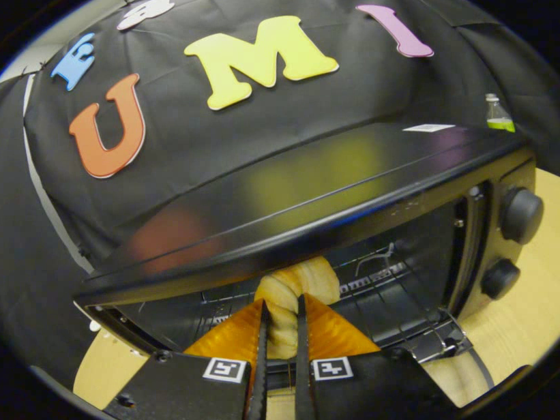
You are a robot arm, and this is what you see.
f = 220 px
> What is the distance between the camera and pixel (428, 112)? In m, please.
About 0.427 metres from the camera.
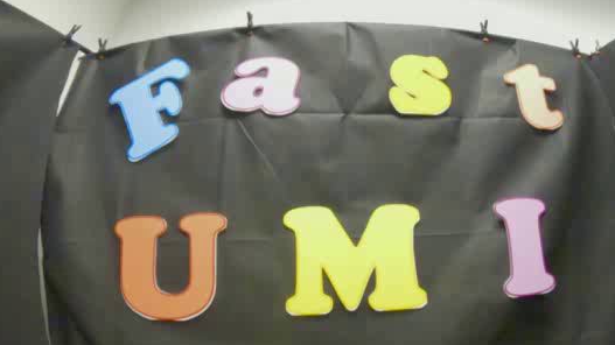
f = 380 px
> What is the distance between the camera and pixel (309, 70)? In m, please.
About 1.177 metres from the camera.
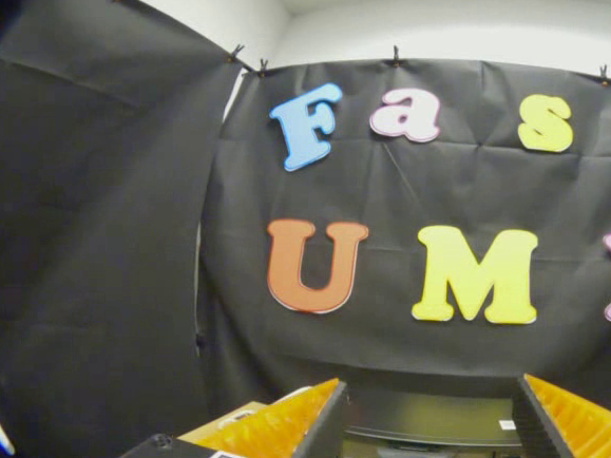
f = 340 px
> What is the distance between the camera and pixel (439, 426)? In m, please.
About 0.437 metres from the camera.
